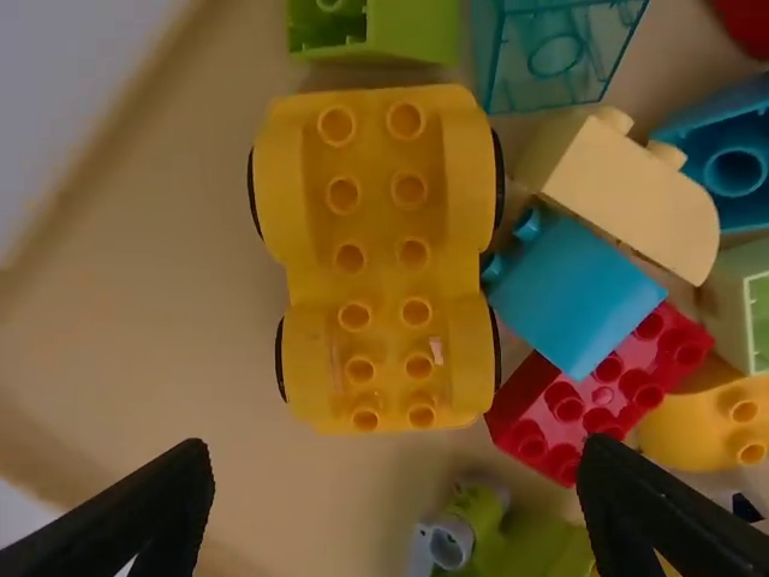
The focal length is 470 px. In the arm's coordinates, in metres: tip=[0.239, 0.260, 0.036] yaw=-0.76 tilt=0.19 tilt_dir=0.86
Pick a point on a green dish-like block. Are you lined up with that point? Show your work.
Green dish-like block: pixel (364, 30)
Where the gripper would land: (397, 388)
Offset right in the image ≈ -0.008 m
Offset up in the image ≈ 0.088 m
Image right, in the arm's axes = (cos(yaw), sin(yaw)) = (cos(-0.76), sin(-0.76)) = (0.725, -0.689)
Image up, in the arm's axes = (-sin(yaw), cos(yaw)) = (0.689, 0.725)
Move = offset right · image right + offset up · image up = -0.008 · (0.725, -0.689) + 0.088 · (0.689, 0.725) = (0.055, 0.069) m
Goal = tip + move = (0.239, 0.260) + (0.055, 0.069) = (0.294, 0.329) m
Length of the move = √(0.055² + 0.069²) = 0.088 m
Lined up (within 0.02 m)? 0.088 ≥ 0.02, so no
